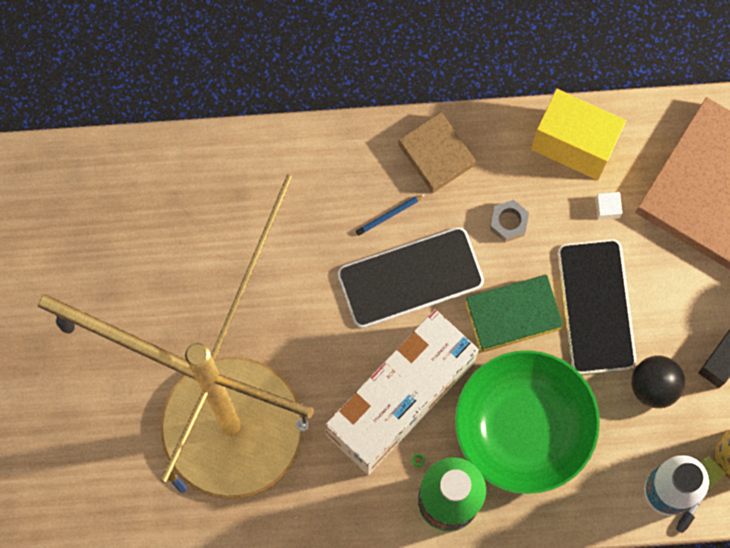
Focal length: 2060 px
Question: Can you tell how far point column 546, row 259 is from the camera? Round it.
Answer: 2.2 metres

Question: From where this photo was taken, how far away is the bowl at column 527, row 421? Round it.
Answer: 2.2 metres

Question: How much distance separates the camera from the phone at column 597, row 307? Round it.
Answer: 2.2 metres

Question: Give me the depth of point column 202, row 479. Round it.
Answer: 2.2 metres

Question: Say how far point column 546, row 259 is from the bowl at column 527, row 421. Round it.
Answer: 0.2 metres

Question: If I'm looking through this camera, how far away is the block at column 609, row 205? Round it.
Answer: 2.2 metres

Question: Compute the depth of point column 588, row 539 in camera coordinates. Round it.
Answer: 2.2 metres

